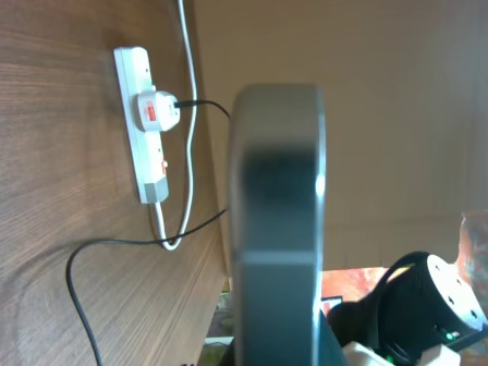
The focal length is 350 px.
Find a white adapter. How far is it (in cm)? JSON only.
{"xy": [151, 113], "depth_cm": 43.1}
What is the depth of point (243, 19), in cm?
76.6
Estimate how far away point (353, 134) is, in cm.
84.6
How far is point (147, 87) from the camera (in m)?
0.458
